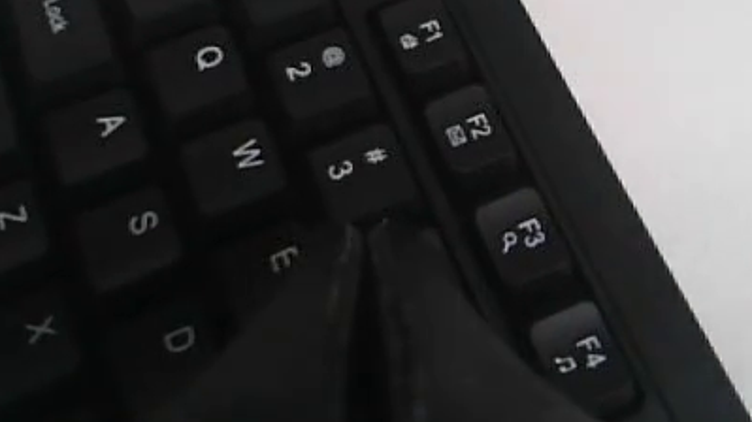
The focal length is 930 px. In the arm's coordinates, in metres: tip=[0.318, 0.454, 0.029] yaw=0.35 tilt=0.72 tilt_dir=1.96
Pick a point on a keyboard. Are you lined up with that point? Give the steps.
Keyboard: at (53, 149)
Going straight down, the gripper lands at: (363, 366)
Offset right in the picture ≈ -0.053 m
Offset up in the picture ≈ 0.034 m
Picture right, in the arm's axes = (cos(yaw), sin(yaw)) = (cos(0.35), sin(0.35)) = (0.939, 0.343)
Picture up, in the arm's axes = (-sin(yaw), cos(yaw)) = (-0.343, 0.939)
Move = offset right × picture right + offset up × picture up = -0.053 × (0.939, 0.343) + 0.034 × (-0.343, 0.939) = (-0.061, 0.014) m
New position = tip + move = (0.318, 0.454) + (-0.061, 0.014) = (0.257, 0.468) m
Length of the move = √((-0.061)² + 0.014²) = 0.063 m
Lined up (within 0.02 m)? 0.063 ≥ 0.02, so no
